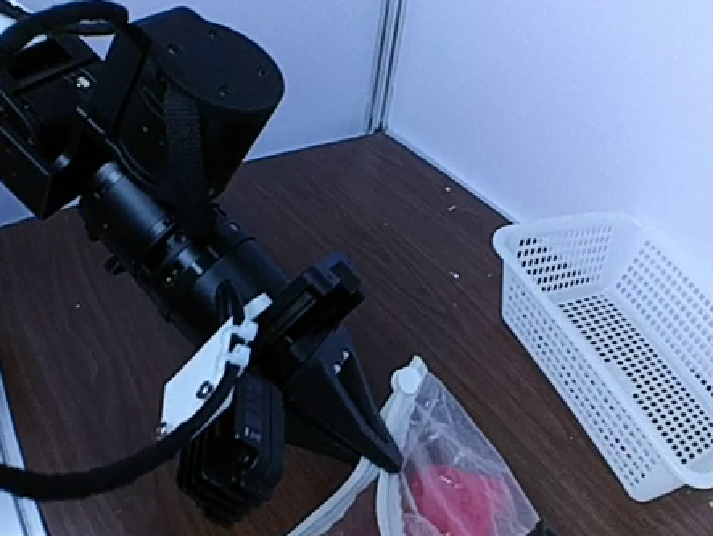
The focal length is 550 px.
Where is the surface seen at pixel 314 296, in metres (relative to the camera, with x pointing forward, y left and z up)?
(0.223, 0.017, -0.012)

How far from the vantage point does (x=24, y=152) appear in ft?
0.69

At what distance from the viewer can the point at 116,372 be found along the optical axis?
482 mm

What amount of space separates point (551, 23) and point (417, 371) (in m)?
0.59

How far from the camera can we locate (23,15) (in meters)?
0.23

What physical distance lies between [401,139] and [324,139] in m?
0.14

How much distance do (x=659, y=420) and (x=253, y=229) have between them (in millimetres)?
541

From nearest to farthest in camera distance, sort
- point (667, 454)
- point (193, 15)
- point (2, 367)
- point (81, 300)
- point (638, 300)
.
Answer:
point (193, 15), point (667, 454), point (2, 367), point (81, 300), point (638, 300)

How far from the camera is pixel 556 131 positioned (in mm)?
729

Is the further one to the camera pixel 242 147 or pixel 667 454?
pixel 667 454

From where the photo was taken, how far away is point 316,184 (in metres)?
0.80

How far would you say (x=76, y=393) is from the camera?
454mm

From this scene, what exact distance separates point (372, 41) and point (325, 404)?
0.83 meters

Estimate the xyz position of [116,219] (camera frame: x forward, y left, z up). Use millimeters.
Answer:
(231, 108, 22)

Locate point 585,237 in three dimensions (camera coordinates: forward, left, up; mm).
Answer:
(642, -286, 38)

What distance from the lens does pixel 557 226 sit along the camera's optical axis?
0.61m

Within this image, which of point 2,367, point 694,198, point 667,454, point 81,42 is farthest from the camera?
point 694,198

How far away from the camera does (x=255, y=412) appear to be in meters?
0.17

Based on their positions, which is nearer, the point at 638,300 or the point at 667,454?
the point at 667,454

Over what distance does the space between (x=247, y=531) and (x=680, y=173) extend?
624 mm

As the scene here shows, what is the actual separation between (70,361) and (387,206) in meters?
0.47

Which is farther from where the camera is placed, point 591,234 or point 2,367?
point 591,234

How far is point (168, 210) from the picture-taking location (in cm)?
23.0
